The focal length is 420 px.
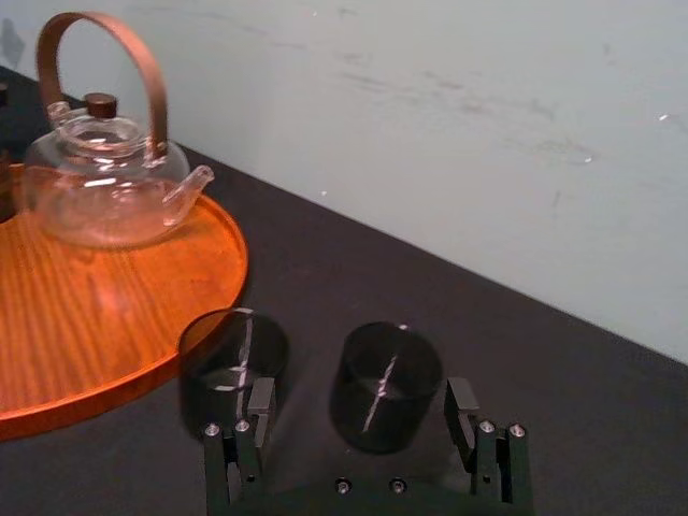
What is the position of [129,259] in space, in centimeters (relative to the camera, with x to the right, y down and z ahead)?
(-19.6, -0.5, 38.0)

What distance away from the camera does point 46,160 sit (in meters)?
0.355

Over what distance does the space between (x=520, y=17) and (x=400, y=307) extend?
283 millimetres

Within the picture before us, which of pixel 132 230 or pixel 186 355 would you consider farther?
pixel 132 230

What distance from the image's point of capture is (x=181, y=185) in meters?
0.379

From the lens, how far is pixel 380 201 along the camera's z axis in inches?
20.25

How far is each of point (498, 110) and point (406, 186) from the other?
12.6 cm

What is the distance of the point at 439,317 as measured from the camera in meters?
0.405

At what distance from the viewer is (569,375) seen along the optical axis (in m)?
0.375

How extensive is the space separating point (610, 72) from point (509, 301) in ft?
0.759

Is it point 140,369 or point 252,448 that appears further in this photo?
point 140,369

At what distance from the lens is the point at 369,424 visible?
0.847 feet

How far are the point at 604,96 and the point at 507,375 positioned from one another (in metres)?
0.262

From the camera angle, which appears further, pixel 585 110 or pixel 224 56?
pixel 224 56

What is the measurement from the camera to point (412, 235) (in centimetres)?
51.5

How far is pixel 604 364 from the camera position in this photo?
39.9 cm

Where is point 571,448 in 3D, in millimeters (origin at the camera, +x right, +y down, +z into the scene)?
(166, 136, 309)
